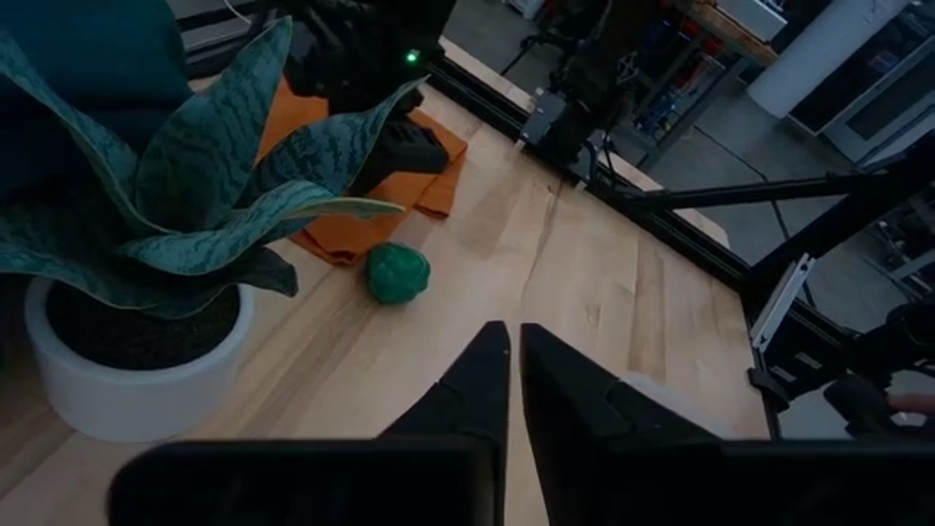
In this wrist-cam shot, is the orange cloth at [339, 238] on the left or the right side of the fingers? My answer: left.
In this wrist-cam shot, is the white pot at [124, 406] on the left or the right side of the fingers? My answer: left.
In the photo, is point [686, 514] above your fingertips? No.
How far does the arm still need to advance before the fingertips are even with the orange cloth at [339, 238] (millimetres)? The orange cloth at [339, 238] is 293mm ahead.
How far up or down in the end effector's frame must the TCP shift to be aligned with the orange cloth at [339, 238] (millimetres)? Shift 59mm down.
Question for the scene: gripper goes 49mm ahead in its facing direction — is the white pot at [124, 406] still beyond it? Yes
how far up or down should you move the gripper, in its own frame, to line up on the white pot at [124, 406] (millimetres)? Move 82mm down.
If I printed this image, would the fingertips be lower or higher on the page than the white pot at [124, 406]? The fingertips are higher in the image.
